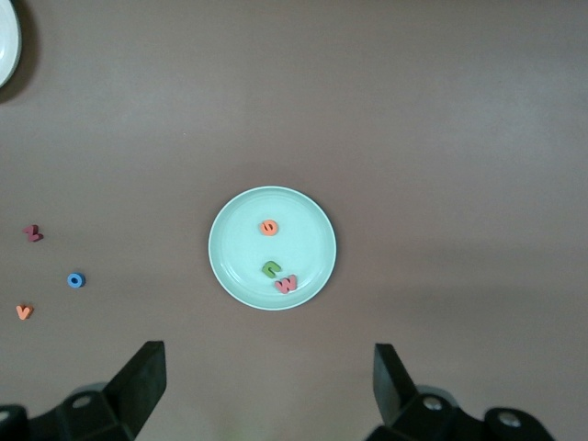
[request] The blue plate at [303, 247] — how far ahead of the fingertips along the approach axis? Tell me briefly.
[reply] About 15.9 in, forward only.
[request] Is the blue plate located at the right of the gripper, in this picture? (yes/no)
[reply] yes
